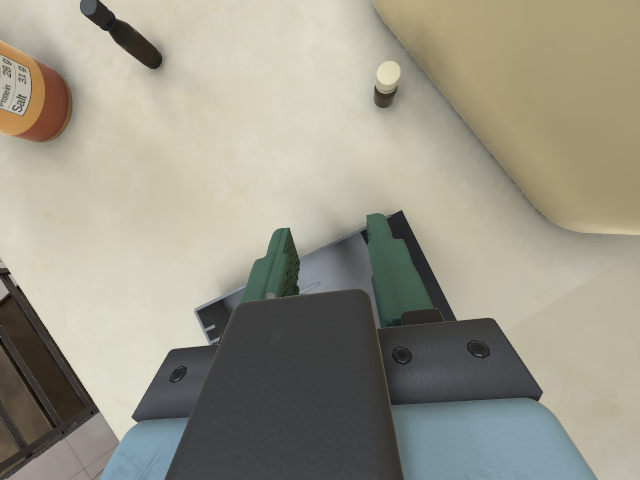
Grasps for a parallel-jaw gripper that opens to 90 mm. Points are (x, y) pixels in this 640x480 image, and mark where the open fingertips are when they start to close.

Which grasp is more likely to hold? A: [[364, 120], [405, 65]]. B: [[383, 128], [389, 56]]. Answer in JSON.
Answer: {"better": "B", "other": "blocked"}

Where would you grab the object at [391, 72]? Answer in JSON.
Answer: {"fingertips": [[374, 59], [395, 126]]}

